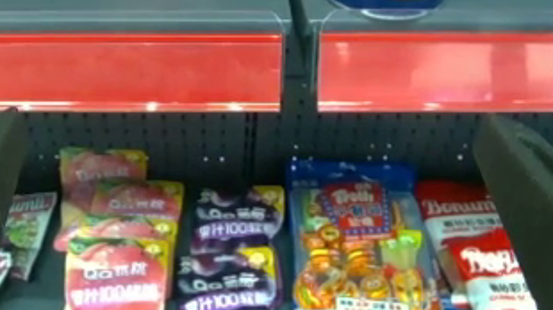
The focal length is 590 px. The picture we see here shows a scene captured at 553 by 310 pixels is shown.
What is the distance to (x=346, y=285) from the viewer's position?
0.626 m

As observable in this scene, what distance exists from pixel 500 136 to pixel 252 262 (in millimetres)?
553

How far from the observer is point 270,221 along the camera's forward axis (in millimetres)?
694

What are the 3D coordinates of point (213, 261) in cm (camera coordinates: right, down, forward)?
(-7.3, 11.9, 65.2)

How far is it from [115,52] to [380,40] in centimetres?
13.4

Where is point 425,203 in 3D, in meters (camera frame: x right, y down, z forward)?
(0.176, 0.060, 0.739)

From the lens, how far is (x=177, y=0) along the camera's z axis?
0.314 m

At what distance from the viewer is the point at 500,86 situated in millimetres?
319

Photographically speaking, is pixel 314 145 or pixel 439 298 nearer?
pixel 439 298

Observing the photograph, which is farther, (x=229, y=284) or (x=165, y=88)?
(x=229, y=284)

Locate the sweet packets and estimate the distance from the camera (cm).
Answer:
(229, 291), 62.4 cm

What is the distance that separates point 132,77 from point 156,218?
0.400 m

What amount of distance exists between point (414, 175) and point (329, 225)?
0.148 metres

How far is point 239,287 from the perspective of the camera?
62.9cm

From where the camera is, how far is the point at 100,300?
583 millimetres

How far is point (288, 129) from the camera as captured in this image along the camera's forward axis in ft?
2.434

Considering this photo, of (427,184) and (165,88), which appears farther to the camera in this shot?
(427,184)

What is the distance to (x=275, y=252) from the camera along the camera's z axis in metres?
0.677
